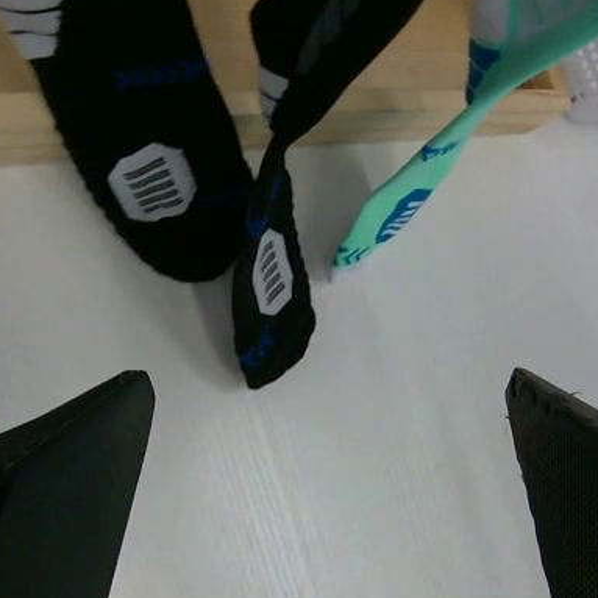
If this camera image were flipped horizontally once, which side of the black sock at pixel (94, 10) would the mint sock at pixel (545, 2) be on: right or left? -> left
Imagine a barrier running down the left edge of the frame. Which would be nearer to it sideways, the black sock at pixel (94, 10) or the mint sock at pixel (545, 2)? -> the black sock
